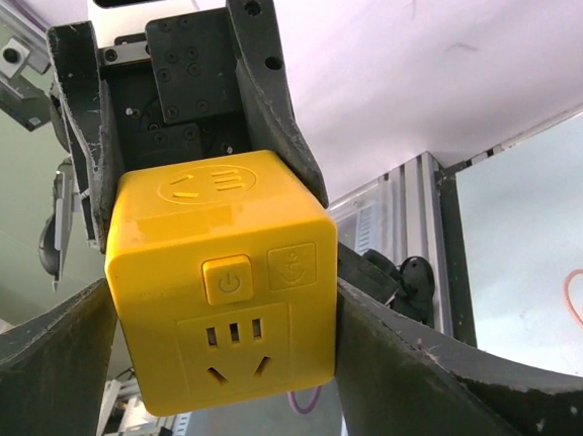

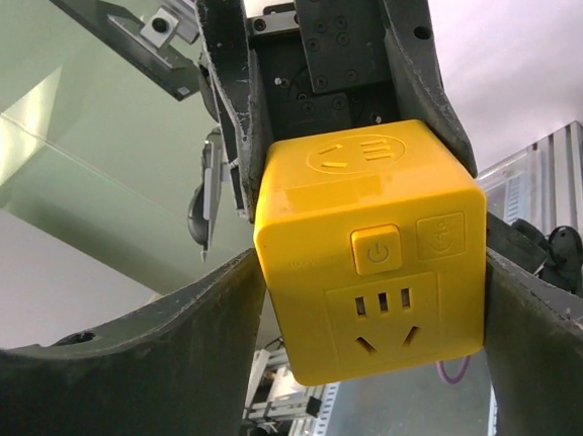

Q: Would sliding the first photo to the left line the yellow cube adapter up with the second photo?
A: no
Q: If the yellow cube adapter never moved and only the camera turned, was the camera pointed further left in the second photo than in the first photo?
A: yes
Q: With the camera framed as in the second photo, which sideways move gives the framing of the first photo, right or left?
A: right
